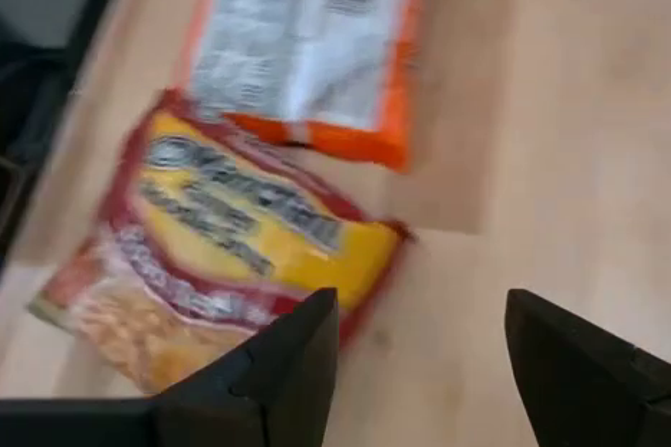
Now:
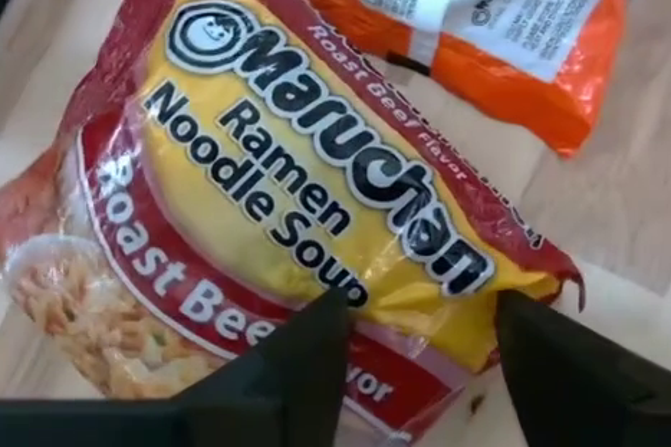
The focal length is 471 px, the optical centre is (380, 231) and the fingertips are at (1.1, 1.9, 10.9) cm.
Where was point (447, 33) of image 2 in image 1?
[310, 120]
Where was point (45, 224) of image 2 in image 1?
[96, 277]
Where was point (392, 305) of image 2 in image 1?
[293, 265]
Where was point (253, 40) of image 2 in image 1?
[196, 151]
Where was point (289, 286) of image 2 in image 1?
[229, 270]
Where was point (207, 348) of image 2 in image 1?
[190, 322]
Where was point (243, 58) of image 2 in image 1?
[192, 160]
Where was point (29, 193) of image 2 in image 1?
[82, 263]
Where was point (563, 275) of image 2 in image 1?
[398, 228]
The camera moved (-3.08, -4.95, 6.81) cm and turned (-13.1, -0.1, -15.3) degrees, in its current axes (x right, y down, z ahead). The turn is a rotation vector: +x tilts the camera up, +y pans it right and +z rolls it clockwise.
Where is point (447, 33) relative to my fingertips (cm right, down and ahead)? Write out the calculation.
Same point in image 1: (310, 120)
Lens distortion: small
With the camera's turn undone = (310, 120) rotated by (13.1, 0.1, 15.3) degrees = (354, -18)
Shift in x = 354 - 447 = -93 px
Pixels from centre = 354 - 380 = -26 px
Depth = (focal length * move right - pixels from centre * move ahead) / shift = (471 * (-3.08) - (-26) * 6.81) / (-93) = (-1450.68 - (-177.06)) / (-93) = -1273.62 / (-93) = 13.7 cm
Right of the camera = (x - centre x) * depth / focal length = (447 - 380) * 13.7 / 471 = 1.9 cm
Down from the camera = (y - centre y) * depth / focal length = (33 - 231) * 13.7 / 471 = -5.8 cm
From the fingertips = (right, down, depth) - fingertips = (1.9, -5.8, 13.7) - (1.1, 1.9, 10.9) = (0.8, -7.7, 2.8) cm
Between the fingers? no
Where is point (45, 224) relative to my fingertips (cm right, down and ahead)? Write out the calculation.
Same point in image 1: (96, 277)
Lens distortion: small
With the camera's turn undone = (96, 277) rotated by (13.1, 0.1, 15.3) degrees = (103, 92)
Shift in y = 92 - 224 = -132 px
Pixels from centre = 92 - 231 = -139 px
Depth = (focal length * move down - pixels from centre * move ahead) / shift = (471 * (-4.95) - (-139) * 6.81) / (-132) = (-2331.45 - (-946.59)) / (-132) = -1384.86 / (-132) = 10.5 cm
Right of the camera = (x - centre x) * depth / focal length = (45 - 380) * 10.5 / 471 = -7.5 cm
Down from the camera = (y - centre y) * depth / focal length = (224 - 231) * 10.5 / 471 = -0.2 cm
From the fingertips = (right, down, depth) - fingertips = (-7.5, -0.2, 10.5) - (1.1, 1.9, 10.9) = (-8.6, -2.1, -0.4) cm
Between the fingers? no
